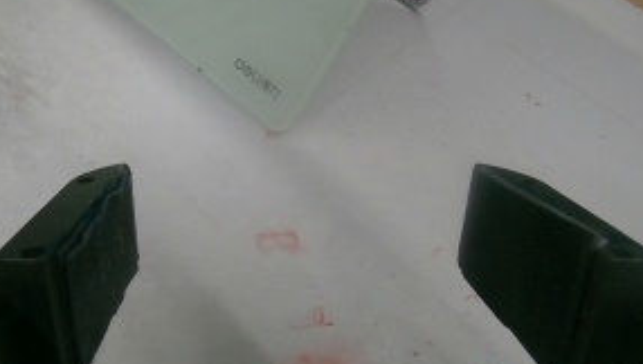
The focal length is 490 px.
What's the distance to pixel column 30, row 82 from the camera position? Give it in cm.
~16.3 centimetres
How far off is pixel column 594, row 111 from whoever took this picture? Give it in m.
~0.269 metres
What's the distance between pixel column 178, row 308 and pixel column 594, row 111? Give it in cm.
~23.5 centimetres
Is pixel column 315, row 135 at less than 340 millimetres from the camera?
Yes
